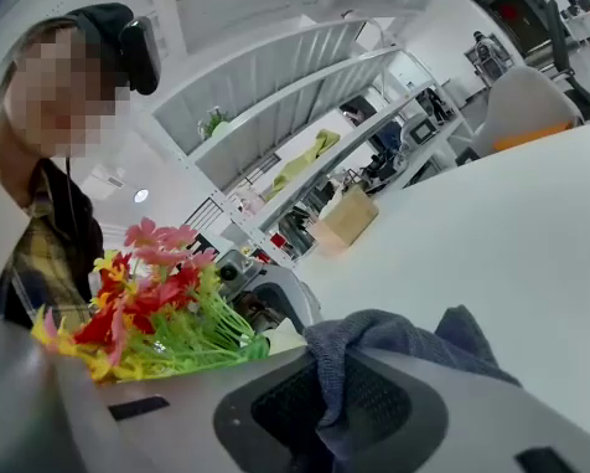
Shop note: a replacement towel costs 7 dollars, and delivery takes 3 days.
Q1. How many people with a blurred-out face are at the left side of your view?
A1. There is one person with a blurred-out face.

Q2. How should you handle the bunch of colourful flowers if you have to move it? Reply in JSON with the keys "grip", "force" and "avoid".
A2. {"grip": "around the green stems", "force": "gentle", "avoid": "squashing or pulling the petals"}

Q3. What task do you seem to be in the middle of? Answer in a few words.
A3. Handling a cloth at a table

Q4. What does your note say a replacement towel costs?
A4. 7 dollars

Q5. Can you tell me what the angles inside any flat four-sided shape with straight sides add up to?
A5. They add up to 360 degrees.

Q6. depth from camera for the dark blue-grey cloth at (398,339)
Use mm. Digits only.
A6. 87

